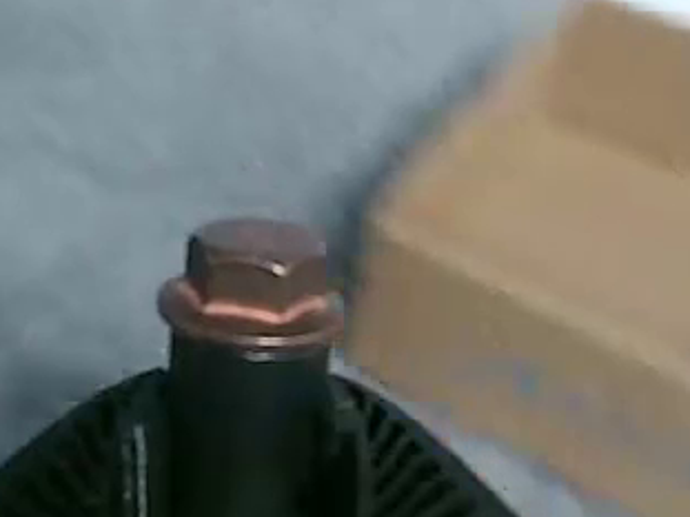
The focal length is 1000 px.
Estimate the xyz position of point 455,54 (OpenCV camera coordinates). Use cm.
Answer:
(4.5, -8.3, 40.4)

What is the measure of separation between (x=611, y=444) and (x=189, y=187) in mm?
153

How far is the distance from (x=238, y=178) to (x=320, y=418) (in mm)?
211

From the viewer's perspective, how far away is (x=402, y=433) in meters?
0.12

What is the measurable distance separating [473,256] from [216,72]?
4.96 inches

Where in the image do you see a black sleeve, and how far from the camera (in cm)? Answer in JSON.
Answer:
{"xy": [234, 502], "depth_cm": 11.5}

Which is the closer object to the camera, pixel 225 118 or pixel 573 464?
pixel 573 464

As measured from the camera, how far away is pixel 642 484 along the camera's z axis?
23.0 cm

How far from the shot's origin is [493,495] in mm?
103

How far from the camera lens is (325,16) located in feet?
1.35

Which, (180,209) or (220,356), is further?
(180,209)

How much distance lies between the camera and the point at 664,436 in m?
0.22

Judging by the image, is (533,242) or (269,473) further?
(533,242)

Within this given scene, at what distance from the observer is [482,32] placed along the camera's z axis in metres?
0.42

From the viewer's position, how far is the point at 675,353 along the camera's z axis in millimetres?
290

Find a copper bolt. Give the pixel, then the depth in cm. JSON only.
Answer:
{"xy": [254, 289], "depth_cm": 11.0}

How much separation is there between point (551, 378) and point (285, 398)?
124 millimetres

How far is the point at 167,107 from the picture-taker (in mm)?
346

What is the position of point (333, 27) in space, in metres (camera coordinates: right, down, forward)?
(-0.004, -0.095, 0.406)
